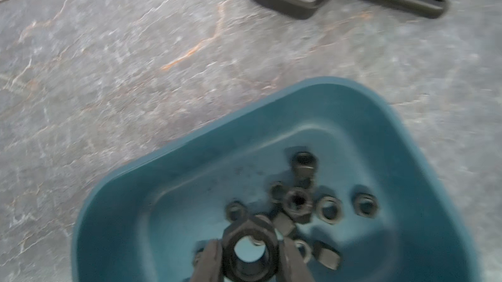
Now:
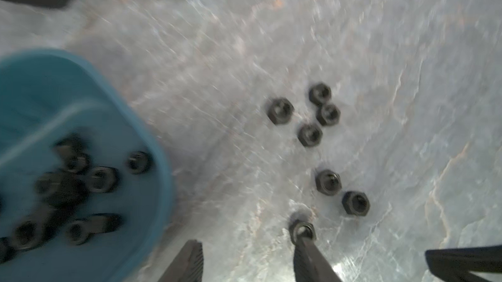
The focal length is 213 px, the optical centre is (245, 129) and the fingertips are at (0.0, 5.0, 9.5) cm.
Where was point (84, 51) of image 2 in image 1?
[317, 67]
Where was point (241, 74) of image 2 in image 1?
out of view
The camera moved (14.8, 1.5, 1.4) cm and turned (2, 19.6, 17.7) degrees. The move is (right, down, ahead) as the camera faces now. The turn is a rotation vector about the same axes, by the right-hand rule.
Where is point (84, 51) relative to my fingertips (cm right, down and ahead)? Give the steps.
Same point in image 1: (317, 67)
Lens distortion: small
Without the rotation = (317, 67) rotated by (-2, -19.6, -17.7) degrees = (223, 70)
Shift in x = 223 − 84 = 139 px
Pixels from centre = 223 − 245 = -22 px
Depth = (focal length × move right − pixels from centre × move ahead) / shift = (213 × 14.8 − (-22) × 1.4) / 139 = (3152.4 − (-30.8)) / 139 = 3183.2 / 139 = 22.9 cm
Right of the camera ≈ -17.4 cm
Down from the camera ≈ -8.0 cm
From the fingertips = (right, down, depth) − fingertips = (-17.4, -8.0, 22.9) − (0.0, 5.0, 9.5) = (-17.4, -13.0, 13.4) cm
Between the fingers? no
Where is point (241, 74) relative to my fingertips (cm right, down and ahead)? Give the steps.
Same point in image 1: out of view, so can't triangulate
Estimated depth ≈ 23.6 cm
Right of the camera ≈ -0.4 cm
Down from the camera ≈ -5.8 cm
From the fingertips = (right, down, depth) − fingertips = (-0.4, -5.8, 23.6) − (0.0, 5.0, 9.5) = (-0.4, -10.8, 14.1) cm
Between the fingers? no
